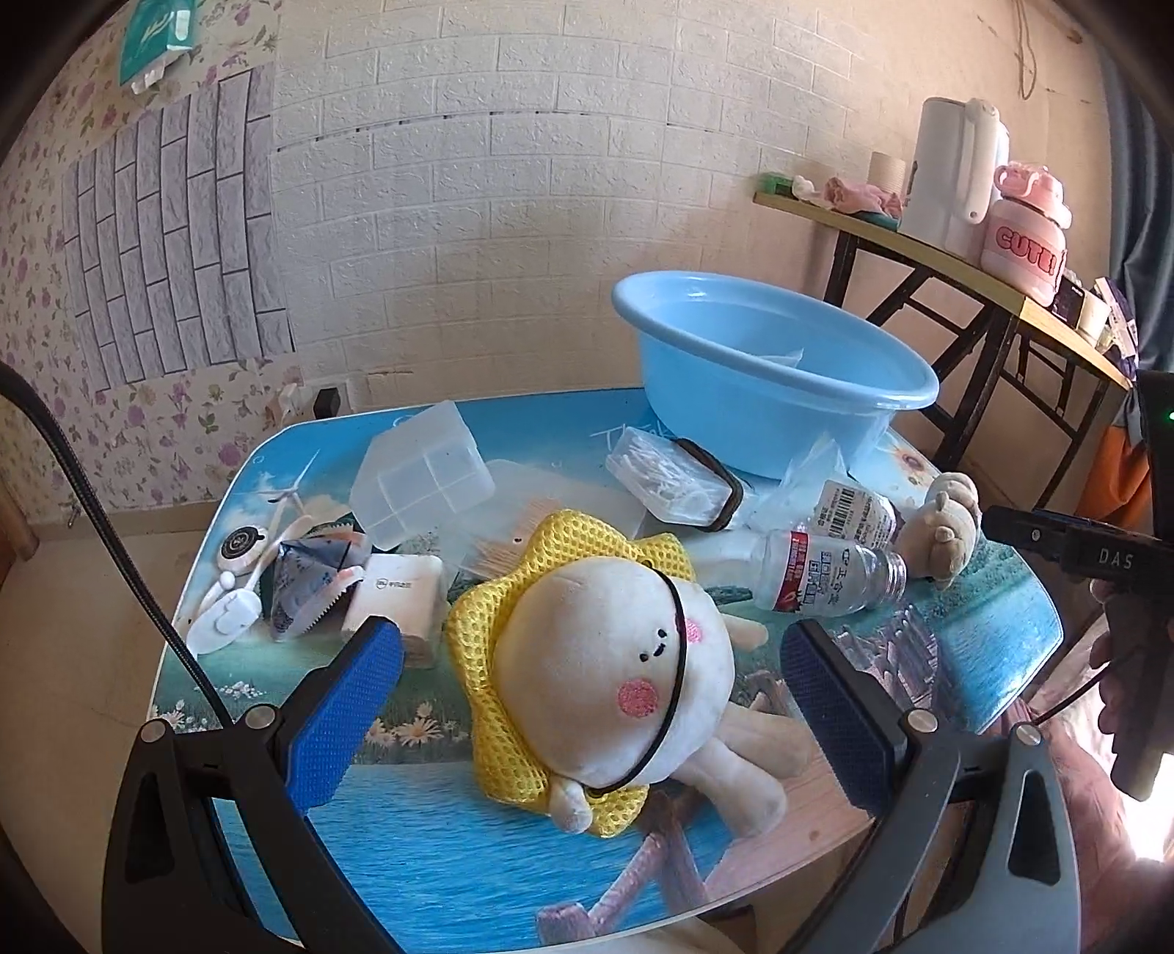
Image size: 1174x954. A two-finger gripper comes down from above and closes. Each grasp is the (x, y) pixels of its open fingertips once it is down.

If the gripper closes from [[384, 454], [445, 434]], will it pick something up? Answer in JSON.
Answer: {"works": false, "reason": "too_narrow"}

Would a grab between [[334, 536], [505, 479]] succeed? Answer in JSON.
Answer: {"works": true}

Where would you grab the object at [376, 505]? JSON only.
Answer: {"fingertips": [[344, 487], [486, 453]]}

